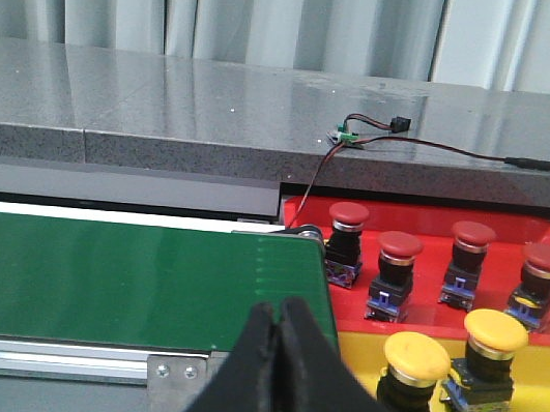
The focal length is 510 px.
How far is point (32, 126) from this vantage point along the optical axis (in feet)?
1.811

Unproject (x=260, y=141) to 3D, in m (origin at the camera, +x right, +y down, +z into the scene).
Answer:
(-0.017, -0.075, 0.586)

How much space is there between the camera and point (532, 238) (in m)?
0.612

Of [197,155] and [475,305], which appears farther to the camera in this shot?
[197,155]

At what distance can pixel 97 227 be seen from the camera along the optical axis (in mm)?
412

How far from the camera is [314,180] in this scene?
1.878 feet

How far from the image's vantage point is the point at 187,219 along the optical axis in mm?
601

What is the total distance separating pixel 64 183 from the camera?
594mm

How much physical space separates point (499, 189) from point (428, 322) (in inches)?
8.44

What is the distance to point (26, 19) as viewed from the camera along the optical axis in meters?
1.144

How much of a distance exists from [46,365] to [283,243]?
0.194 meters

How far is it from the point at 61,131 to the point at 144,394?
1.142 ft

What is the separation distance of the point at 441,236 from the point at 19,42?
938 millimetres

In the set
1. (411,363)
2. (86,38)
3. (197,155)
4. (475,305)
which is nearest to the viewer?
(411,363)

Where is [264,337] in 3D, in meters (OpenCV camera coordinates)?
(-0.002, 0.024, 0.093)

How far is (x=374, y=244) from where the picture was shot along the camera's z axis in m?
0.578

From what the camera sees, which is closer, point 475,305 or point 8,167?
point 475,305

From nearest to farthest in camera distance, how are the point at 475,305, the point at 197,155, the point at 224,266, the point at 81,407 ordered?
the point at 81,407, the point at 224,266, the point at 475,305, the point at 197,155

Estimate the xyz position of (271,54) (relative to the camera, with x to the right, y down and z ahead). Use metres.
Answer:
(-0.007, -0.347, 1.165)

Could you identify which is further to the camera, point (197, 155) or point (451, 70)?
point (451, 70)

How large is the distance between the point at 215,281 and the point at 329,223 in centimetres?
27.2

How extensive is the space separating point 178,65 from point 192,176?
0.507m

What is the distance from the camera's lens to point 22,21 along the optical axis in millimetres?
1150
